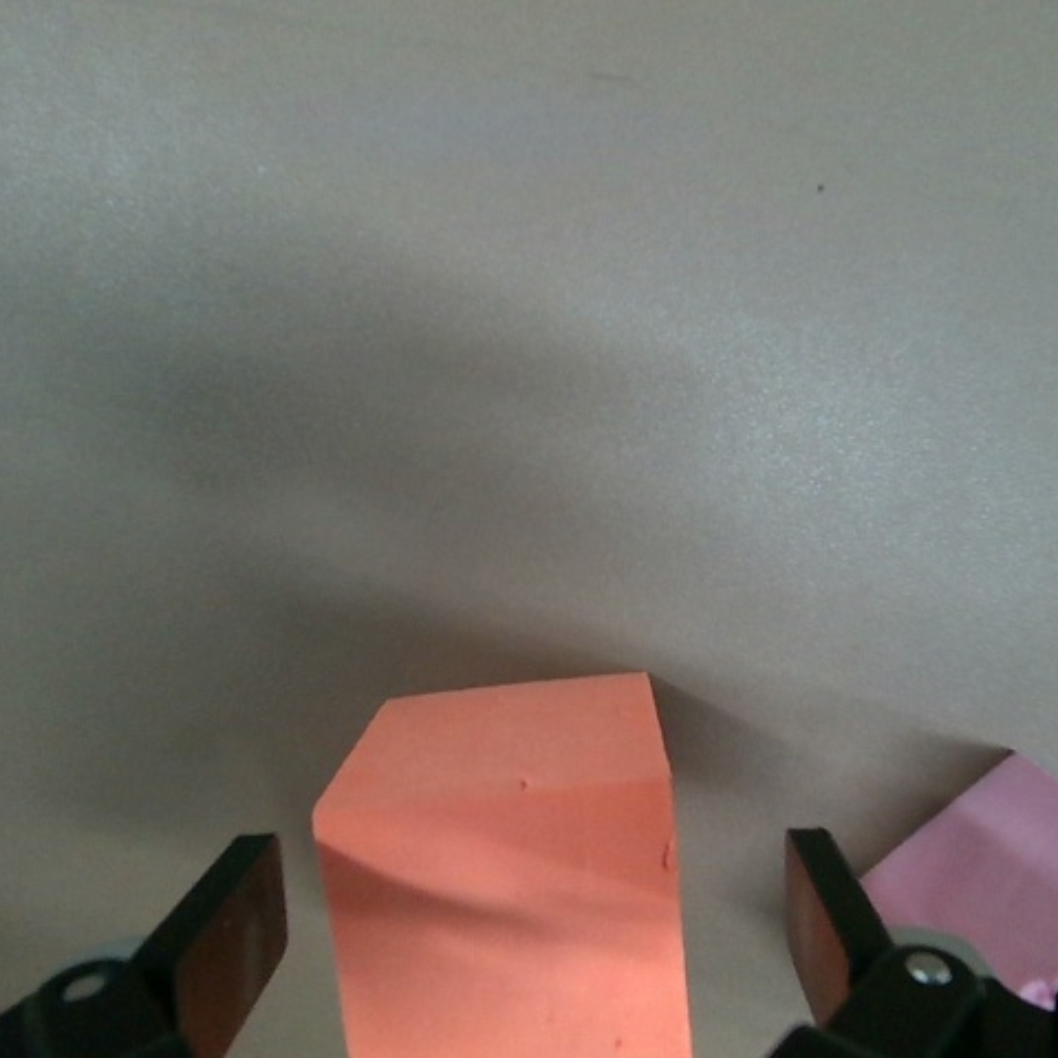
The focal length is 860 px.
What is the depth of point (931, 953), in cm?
10.6
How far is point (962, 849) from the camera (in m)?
0.190
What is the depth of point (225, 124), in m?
0.180
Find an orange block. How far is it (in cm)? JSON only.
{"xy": [497, 832], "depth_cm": 14.0}
